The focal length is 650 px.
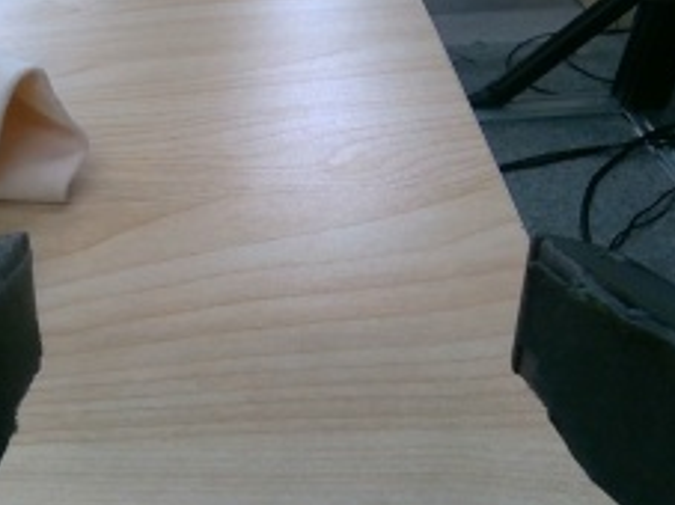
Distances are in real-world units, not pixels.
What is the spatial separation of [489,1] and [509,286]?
1.837 meters

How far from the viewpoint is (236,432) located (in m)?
0.146

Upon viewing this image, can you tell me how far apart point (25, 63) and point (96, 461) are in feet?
0.384

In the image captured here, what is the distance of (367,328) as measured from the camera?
0.554 feet

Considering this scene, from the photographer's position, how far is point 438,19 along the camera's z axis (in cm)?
176.9

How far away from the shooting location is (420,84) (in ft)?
0.838

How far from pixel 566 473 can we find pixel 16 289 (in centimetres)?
11.5

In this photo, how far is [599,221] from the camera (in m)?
1.214

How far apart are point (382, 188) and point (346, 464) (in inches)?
3.75

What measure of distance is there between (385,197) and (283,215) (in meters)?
0.032

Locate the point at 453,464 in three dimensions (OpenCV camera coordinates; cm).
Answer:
(2.3, 4.5, 14.3)

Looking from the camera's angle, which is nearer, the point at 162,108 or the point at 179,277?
the point at 179,277

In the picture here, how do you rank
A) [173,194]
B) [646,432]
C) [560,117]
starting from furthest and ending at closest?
1. [560,117]
2. [173,194]
3. [646,432]

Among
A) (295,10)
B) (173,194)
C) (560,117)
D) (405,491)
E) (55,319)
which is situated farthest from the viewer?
(560,117)

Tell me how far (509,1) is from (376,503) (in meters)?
1.909

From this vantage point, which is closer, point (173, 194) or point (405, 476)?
point (405, 476)

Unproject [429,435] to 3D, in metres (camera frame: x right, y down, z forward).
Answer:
(0.019, 0.040, 0.148)

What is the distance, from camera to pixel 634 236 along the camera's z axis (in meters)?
1.183

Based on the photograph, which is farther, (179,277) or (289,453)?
(179,277)

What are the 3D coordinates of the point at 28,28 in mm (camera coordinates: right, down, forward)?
(-153, -112, 296)

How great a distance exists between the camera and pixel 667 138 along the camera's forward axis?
1349 millimetres

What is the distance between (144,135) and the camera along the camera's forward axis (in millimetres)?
229

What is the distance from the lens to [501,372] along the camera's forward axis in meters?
0.161
